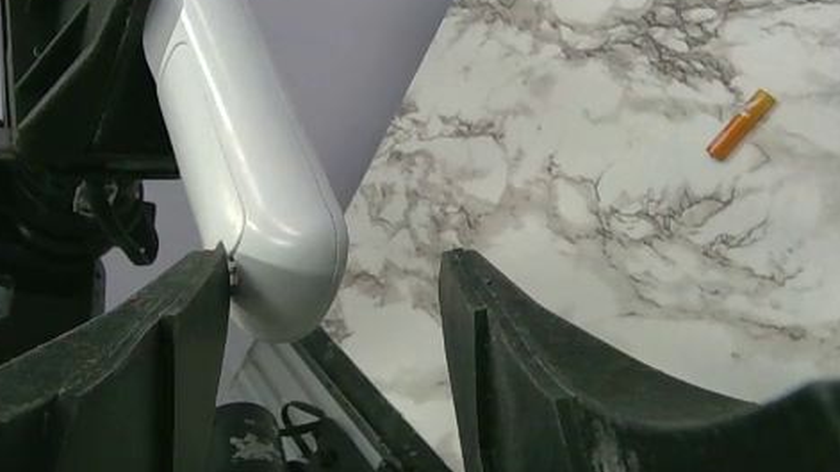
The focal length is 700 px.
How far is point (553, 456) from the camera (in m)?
0.065
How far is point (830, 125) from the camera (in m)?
0.344
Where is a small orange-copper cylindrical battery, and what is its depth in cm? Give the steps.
Pixel: (760, 102)
Edge pixels: (713, 156), (768, 94)
Size in pixels = √((768 - 713)² + (156 - 94)²) = 83 px
Physical size ≈ 4.2 cm
Depth = focal length × physical size / size in pixels = 700 × 4.2 / 83 = 35.4 cm
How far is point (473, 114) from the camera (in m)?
0.606
